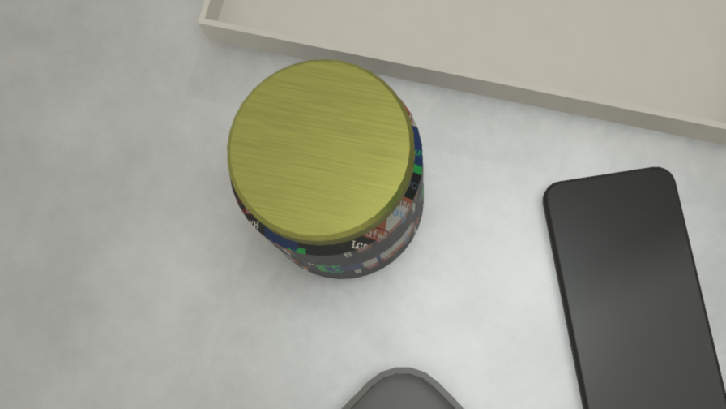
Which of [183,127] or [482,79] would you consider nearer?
[482,79]

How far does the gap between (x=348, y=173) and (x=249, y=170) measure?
0.04 m

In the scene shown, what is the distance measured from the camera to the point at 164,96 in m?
0.47

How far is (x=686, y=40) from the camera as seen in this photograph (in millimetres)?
448

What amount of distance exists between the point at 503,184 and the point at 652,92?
99 mm

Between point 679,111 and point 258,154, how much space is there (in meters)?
0.24

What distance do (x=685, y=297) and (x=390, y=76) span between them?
0.20 metres

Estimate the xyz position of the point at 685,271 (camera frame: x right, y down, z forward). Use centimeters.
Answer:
(17.0, 3.5, 41.5)

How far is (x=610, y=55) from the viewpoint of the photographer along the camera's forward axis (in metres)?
0.45

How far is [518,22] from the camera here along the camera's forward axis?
459 mm

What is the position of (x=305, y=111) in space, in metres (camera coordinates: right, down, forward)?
(-0.025, -0.041, 0.346)

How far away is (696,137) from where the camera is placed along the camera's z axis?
436 millimetres

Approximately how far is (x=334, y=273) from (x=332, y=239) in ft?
0.26

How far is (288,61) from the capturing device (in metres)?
0.47

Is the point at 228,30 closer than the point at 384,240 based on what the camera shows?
No

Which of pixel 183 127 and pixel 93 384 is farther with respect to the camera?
pixel 183 127

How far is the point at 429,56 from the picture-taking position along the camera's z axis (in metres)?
0.46

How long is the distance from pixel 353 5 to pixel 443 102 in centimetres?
8.0

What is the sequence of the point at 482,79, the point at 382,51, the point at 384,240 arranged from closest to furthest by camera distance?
the point at 384,240 → the point at 482,79 → the point at 382,51

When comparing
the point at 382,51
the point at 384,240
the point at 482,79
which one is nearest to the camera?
the point at 384,240

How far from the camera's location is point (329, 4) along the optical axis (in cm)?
47.1

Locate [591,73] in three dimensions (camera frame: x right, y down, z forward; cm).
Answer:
(12.9, -7.4, 44.9)

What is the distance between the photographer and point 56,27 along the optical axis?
0.48 m
